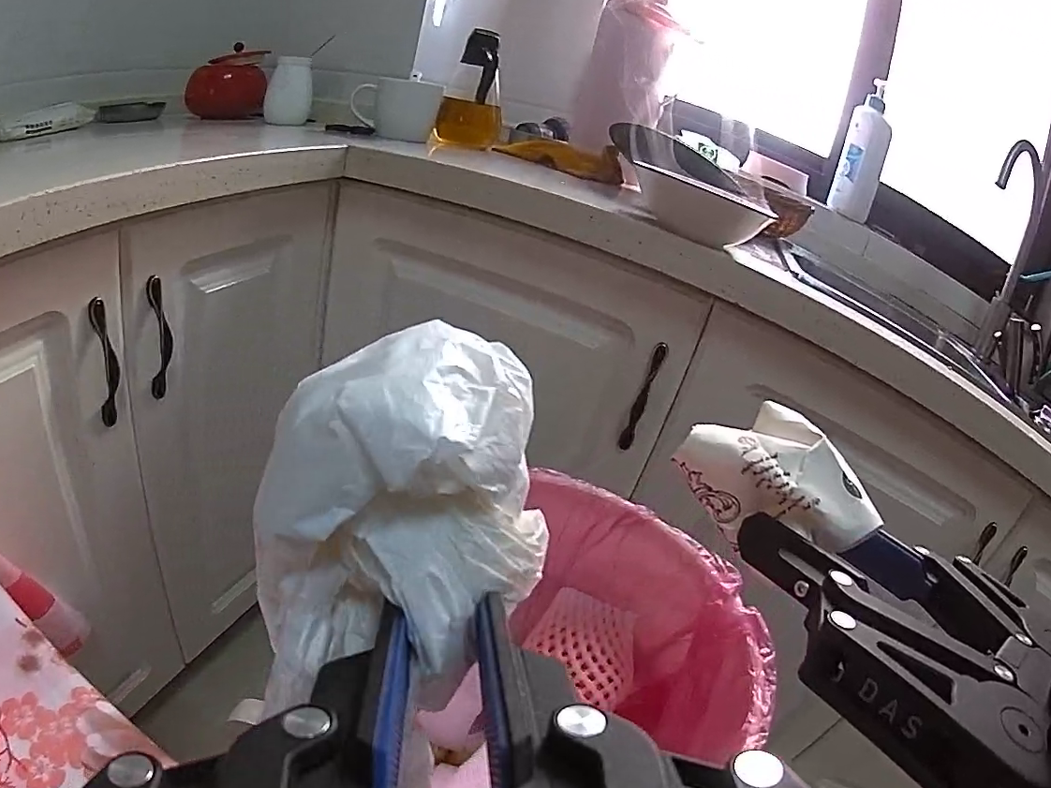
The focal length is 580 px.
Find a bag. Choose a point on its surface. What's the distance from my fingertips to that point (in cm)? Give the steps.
Where the fingertips would meet: at (442, 622), depth ≈ 13.1 cm
Bag: at (401, 474), depth ≈ 10.2 cm
Forward = object depth − fingertip depth = 10.2 − 13.1 = -2.9 cm
Right of the fingertips ≈ -0.7 cm
Down from the fingertips ≈ -3.4 cm
Distance = √(forward² + right² + down²) = √((-2.9)² + (-0.7)² + (-3.4)²) = 4.5 cm
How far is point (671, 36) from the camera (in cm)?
64.2
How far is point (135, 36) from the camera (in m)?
0.69
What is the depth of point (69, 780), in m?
0.21
